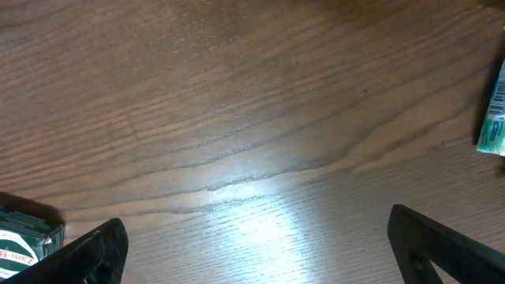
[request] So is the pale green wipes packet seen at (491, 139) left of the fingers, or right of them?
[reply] Right.
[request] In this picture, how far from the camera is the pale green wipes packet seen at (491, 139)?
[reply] About 19.6 centimetres.
